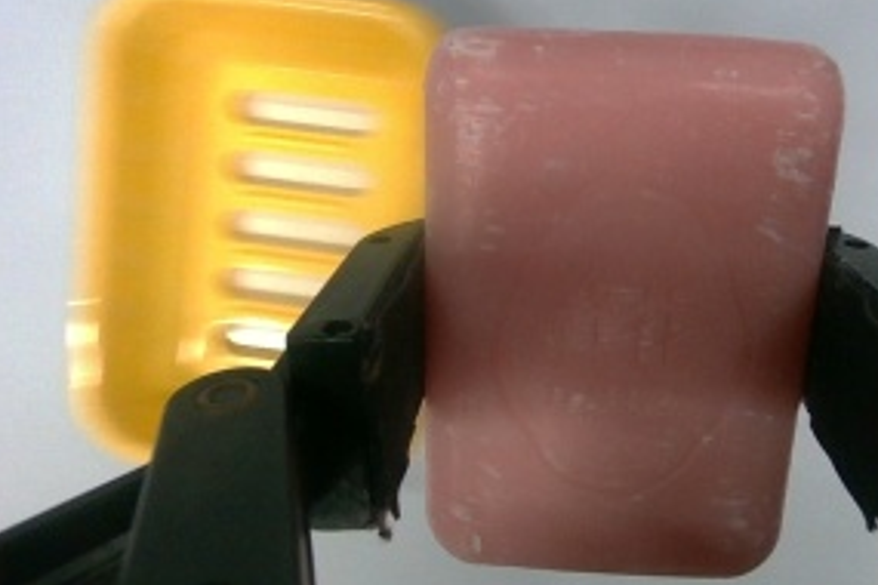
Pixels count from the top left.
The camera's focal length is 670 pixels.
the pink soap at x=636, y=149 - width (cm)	4.6
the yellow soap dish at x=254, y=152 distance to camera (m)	0.194
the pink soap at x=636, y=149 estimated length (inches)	2.6
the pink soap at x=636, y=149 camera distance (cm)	7.4
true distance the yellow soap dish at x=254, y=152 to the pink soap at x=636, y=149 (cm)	15.3
